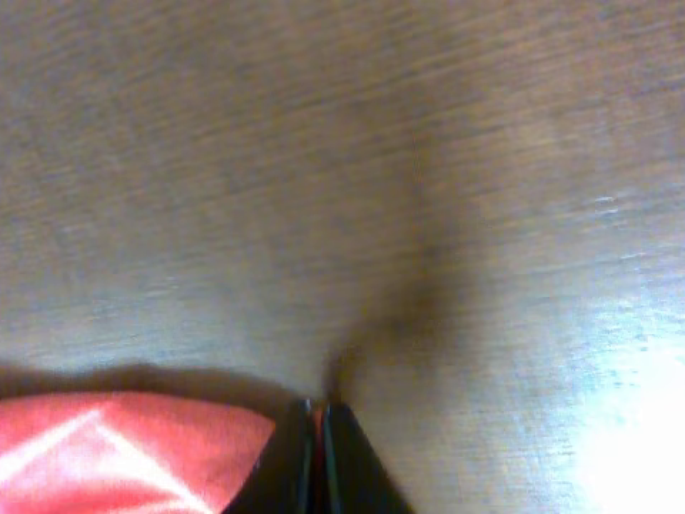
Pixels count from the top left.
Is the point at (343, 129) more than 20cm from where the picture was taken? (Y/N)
N
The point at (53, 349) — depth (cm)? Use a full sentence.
Judging by eye, the point at (53, 349) is 11.6cm from the camera.
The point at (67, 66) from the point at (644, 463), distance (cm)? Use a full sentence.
The distance from the point at (67, 66) to the point at (644, 463) is 14.2cm.
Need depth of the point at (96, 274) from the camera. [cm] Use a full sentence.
The point at (96, 274) appears at a camera distance of 10.8cm.
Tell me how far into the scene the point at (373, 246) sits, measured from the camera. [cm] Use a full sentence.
The camera sees the point at (373, 246) at a depth of 9.2cm.
